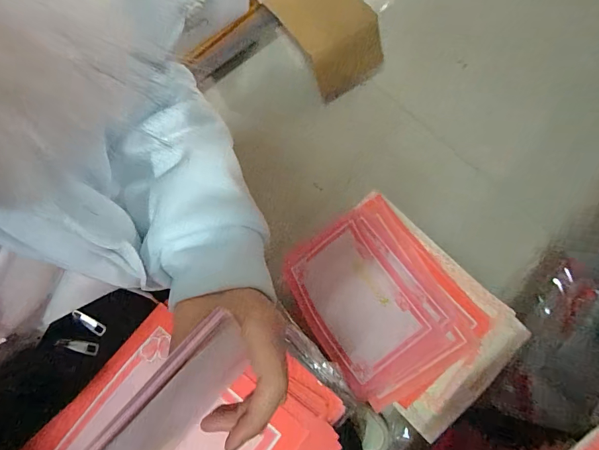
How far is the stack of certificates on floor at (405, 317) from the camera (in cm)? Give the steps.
Endpoints: (306, 241), (480, 395)
Actual size ≈ 36.9 cm
Apparent size = √((480 - 306)² + (395 - 241)²) = 232 px
Focal length ≈ 390 px
Depth = focal length × actual size / apparent size = 390 × 36.9 / 232 = 62.0 cm
